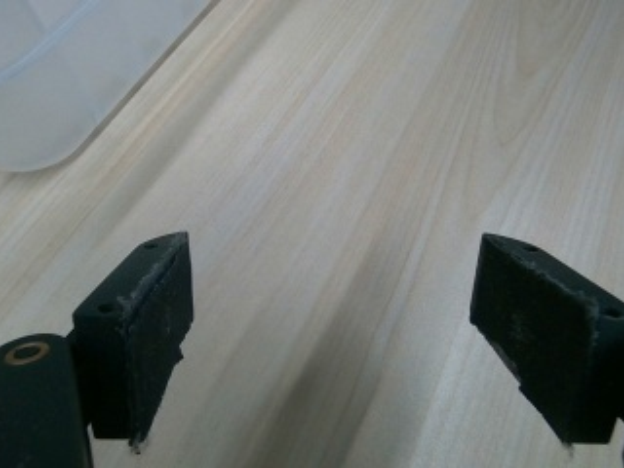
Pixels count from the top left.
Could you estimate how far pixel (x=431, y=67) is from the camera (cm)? Around 18.9 cm.
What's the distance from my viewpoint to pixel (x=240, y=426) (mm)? Approximately 123 mm.
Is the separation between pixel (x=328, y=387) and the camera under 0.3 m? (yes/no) Yes
